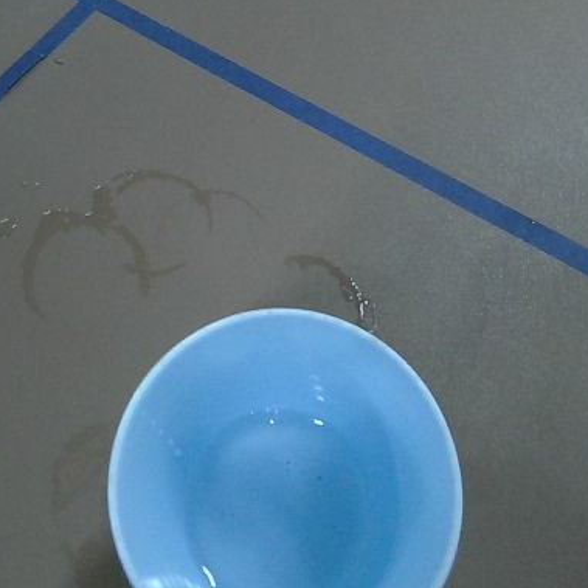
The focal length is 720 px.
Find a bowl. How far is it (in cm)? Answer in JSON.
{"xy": [287, 481], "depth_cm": 23.0}
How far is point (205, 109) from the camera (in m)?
0.304
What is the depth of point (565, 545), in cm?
22.2
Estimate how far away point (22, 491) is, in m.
0.238
